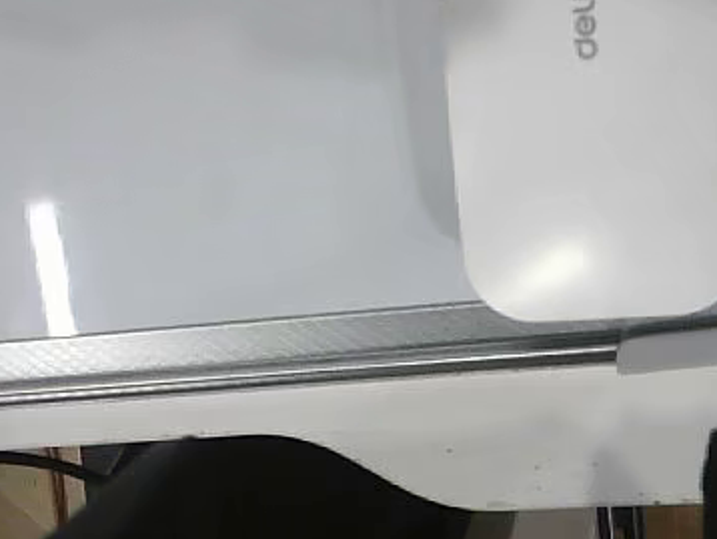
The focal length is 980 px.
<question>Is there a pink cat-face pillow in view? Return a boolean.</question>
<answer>False</answer>
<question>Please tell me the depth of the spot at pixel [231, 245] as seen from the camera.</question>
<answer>~10.4 inches.</answer>
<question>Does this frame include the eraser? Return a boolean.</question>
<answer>True</answer>
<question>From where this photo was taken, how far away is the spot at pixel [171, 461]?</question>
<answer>~4.3 inches.</answer>
